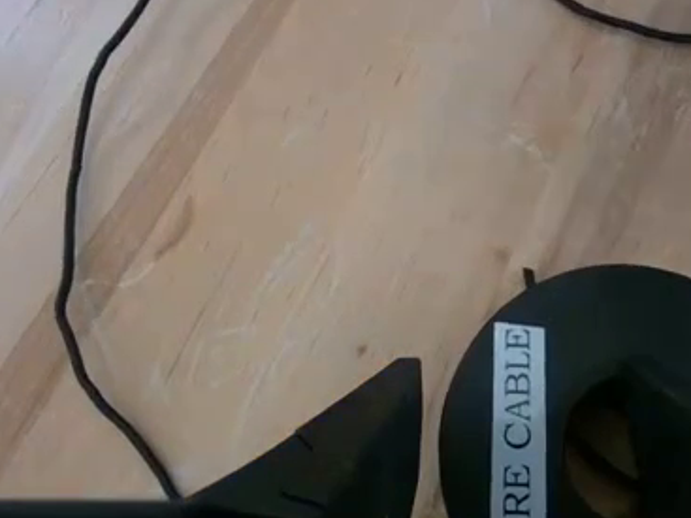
How far back from the surface at (682, 396) is the surface at (123, 72) along the optical axis (m)? A rough figure will do. Format: JSON

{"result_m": 0.11}

How far back from the surface at (464, 443) is the surface at (121, 140) along the optical axis (m)? A rough figure will do. Format: JSON

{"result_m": 0.07}

what is distance of the surface at (153, 387) to the camera
(Unit: m) A rough figure will do. Format: JSON

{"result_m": 0.15}

What's the length of the vector from the surface at (153, 387) to the surface at (25, 443) (m)? A rough figure will do. Format: JSON

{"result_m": 0.03}

Guess how far the surface at (55, 392) is from the lens. (Unit: m) A rough figure will do. Format: JSON

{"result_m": 0.16}

More than 0.3 metres between the camera and the surface at (25, 443)? Format: JSON

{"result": false}

